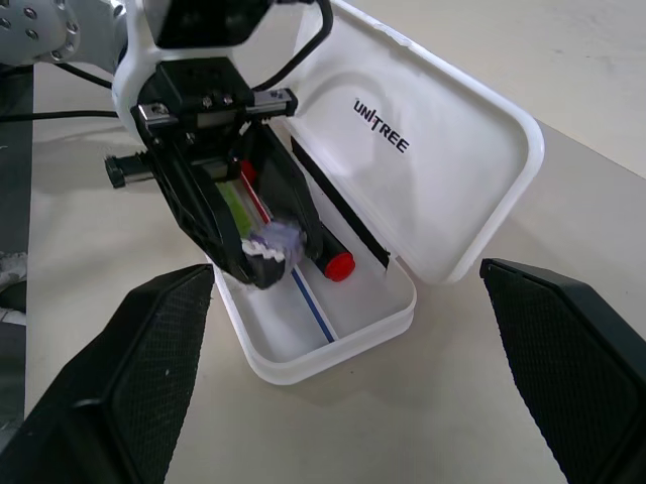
### Report the depth value at the pencil case at column 444, row 193. Say it as you would aloud.
One hundred seventy-eight millimetres

### Does the camera see the red marker at column 333, row 263 at a greater distance than the spot at column 326, row 172? Answer yes or no.
No

### Order the spot at column 564, row 269 and the spot at column 241, row 321 by distance to the camera: which is closest?
The spot at column 241, row 321

